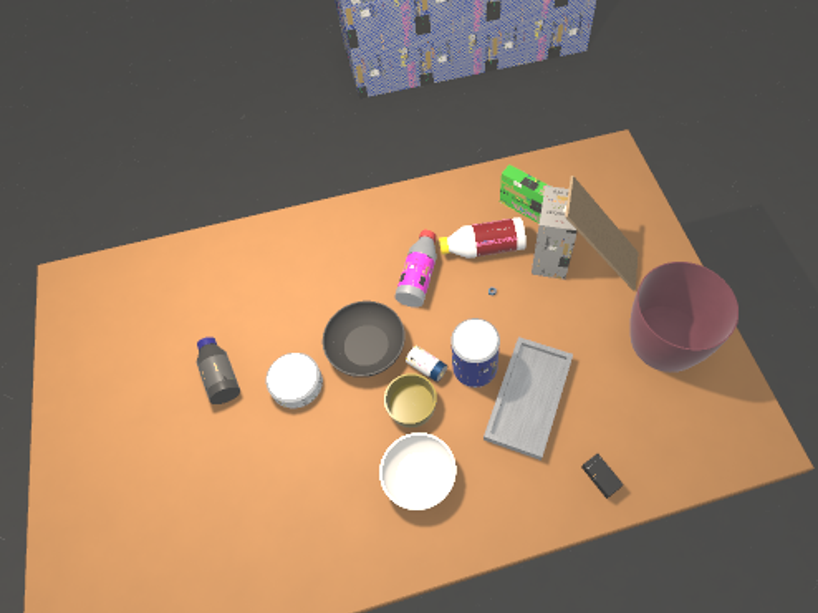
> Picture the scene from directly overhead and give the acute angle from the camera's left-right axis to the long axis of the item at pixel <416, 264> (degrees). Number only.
75
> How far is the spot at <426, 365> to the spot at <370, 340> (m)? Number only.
0.116
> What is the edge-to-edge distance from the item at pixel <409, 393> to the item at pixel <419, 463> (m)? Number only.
0.016
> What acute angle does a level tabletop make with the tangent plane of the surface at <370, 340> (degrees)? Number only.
0
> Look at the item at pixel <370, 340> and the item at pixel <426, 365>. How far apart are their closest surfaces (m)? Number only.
0.012
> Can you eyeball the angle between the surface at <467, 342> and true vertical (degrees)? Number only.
90
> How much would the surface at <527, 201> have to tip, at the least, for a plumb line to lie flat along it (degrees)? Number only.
0
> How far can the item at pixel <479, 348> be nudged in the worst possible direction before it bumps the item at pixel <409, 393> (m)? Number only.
0.043
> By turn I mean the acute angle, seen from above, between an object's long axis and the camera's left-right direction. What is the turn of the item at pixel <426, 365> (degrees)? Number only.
36
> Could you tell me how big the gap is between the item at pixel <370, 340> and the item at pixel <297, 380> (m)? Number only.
0.018
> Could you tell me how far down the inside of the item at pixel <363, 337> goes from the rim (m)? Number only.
0.031
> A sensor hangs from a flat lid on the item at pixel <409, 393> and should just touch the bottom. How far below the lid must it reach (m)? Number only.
0.030
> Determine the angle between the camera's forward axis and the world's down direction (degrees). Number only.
28
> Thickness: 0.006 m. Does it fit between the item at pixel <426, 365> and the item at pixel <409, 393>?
Yep.
